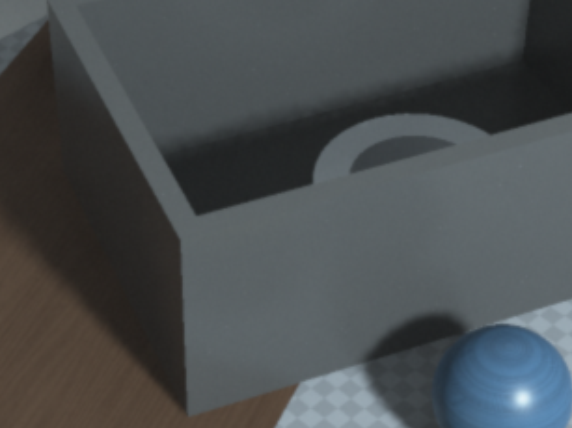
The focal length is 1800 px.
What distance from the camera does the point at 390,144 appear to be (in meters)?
1.003

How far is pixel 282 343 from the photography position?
876 millimetres

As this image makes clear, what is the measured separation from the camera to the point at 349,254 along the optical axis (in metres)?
0.854

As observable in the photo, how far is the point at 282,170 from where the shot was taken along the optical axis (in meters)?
1.016

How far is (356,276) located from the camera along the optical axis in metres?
0.866

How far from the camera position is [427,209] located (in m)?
0.855

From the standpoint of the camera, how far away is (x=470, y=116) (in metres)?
1.053

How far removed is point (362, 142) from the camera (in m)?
0.997

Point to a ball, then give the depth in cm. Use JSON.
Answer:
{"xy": [502, 395], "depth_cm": 82.0}
